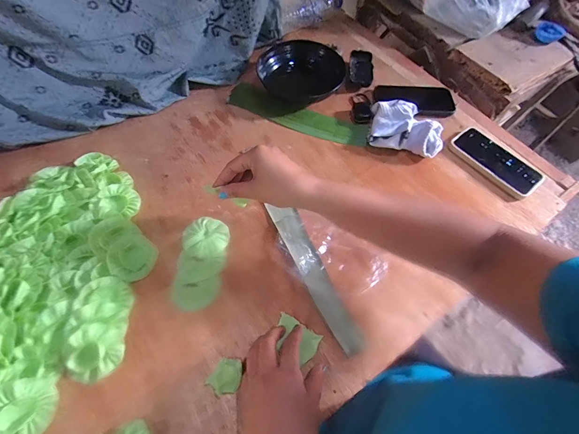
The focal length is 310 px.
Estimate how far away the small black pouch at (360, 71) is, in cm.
70.3
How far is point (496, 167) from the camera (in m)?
0.592
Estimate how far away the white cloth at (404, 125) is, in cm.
61.0
